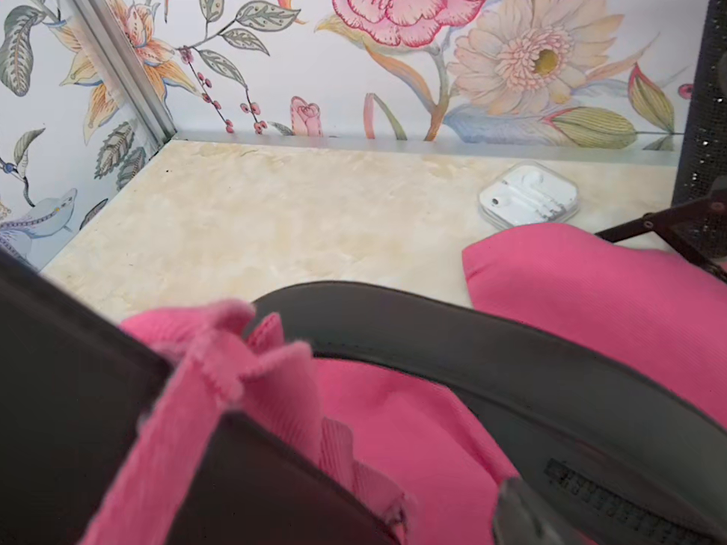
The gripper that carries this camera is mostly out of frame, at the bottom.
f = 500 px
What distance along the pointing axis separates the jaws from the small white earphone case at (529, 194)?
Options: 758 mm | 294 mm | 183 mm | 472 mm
294 mm

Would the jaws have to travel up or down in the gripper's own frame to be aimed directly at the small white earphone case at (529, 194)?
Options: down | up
down

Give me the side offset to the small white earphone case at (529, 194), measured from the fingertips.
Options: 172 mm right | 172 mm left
172 mm right

